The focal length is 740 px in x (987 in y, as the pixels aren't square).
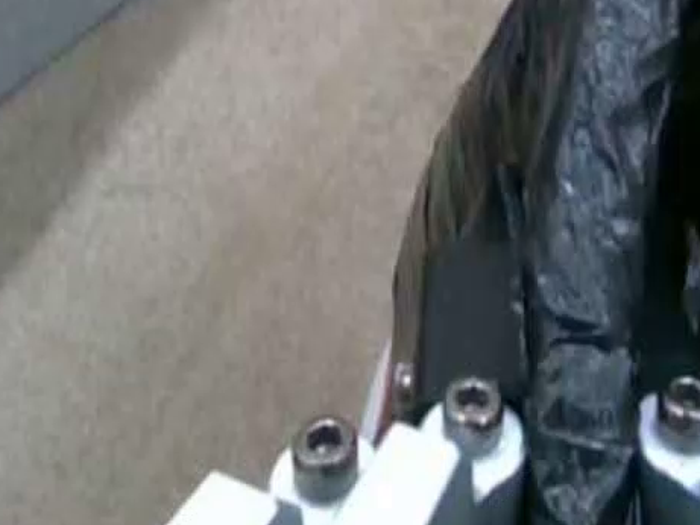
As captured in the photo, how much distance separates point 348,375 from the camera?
484 mm

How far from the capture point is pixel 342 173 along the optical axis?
21.59 inches

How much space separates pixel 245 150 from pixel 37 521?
0.738 feet

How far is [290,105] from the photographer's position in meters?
0.575

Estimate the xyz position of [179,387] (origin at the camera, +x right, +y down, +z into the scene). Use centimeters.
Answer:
(-10.3, 5.8, 48.3)

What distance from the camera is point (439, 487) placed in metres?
0.078

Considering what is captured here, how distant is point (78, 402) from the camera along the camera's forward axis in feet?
1.576

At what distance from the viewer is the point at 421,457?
3.22 inches

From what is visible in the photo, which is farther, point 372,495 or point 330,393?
point 330,393

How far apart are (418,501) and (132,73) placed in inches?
21.77

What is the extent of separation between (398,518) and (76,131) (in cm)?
53.8

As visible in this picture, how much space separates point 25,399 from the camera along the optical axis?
482mm

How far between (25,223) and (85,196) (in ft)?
0.130

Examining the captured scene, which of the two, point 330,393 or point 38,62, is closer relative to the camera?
point 330,393

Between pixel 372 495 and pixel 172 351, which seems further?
pixel 172 351

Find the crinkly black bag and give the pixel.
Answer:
[602,184]

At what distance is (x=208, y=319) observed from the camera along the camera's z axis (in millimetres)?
503

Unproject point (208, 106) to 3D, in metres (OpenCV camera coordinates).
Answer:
(-0.103, -0.089, 0.576)
